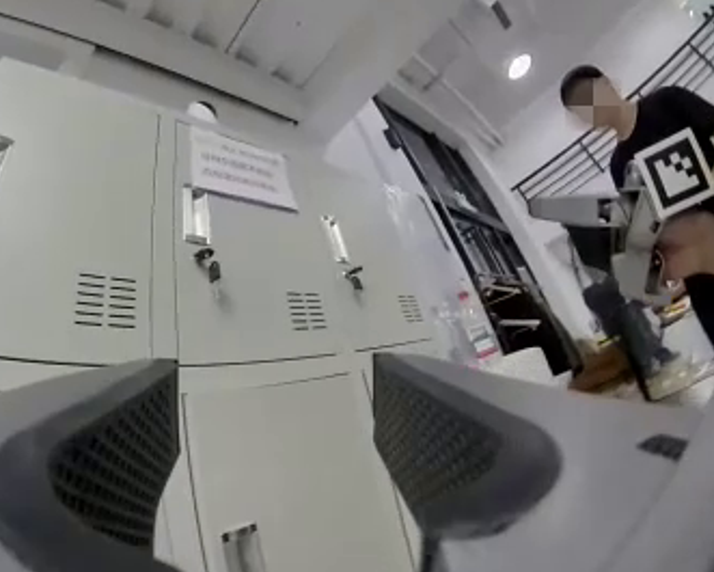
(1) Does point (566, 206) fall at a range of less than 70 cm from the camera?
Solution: Yes.
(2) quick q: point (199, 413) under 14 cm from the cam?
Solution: No.
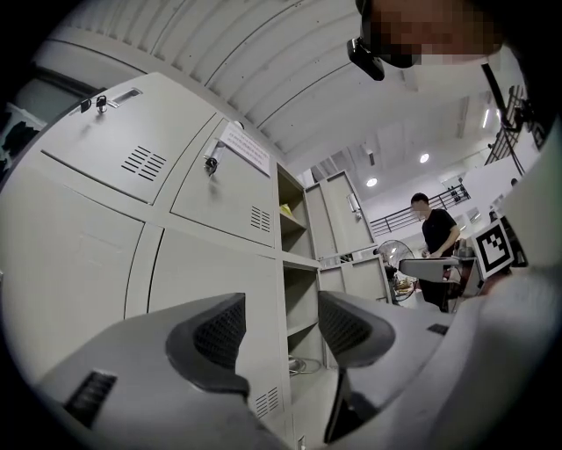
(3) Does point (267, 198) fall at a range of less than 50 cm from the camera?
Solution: Yes.
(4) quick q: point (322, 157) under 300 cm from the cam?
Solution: Yes.
